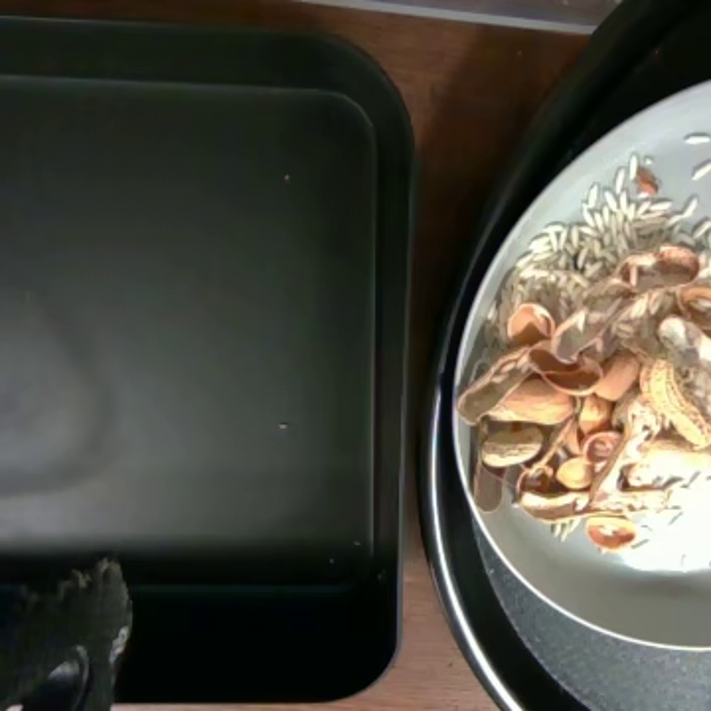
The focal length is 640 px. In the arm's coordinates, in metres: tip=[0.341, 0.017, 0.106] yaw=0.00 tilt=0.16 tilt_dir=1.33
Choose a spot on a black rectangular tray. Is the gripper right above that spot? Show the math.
Black rectangular tray: pixel (107, 297)
Spot straight below the gripper: (427, 377)
Offset right in the picture ~ -0.095 m
Offset up in the picture ~ 0.020 m
Picture right, in the arm's axes = (cos(yaw), sin(yaw)) = (cos(0.00), sin(0.00)) = (1.000, 0.000)
Picture up, in the arm's axes = (-sin(yaw), cos(yaw)) = (0.000, 1.000)
Move = offset right * picture right + offset up * picture up = -0.095 * (1.000, 0.000) + 0.020 * (0.000, 1.000) = (-0.095, 0.020) m
Target = tip + move = (0.341, 0.017) + (-0.095, 0.020) = (0.246, 0.037) m
Length of the move = sqrt((-0.095)**2 + 0.020**2) = 0.097 m
Lined up (within 0.02 m)? 0.097 >= 0.02, so no
